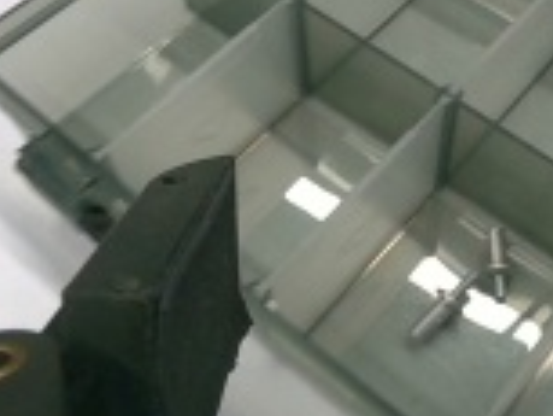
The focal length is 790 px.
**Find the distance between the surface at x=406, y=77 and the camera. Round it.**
18 centimetres

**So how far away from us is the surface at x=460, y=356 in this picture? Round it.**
18 centimetres

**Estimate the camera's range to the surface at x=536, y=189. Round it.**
17 centimetres

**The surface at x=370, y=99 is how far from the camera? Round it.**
20 centimetres

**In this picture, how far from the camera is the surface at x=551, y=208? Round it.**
17 centimetres

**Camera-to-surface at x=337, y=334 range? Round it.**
19 centimetres

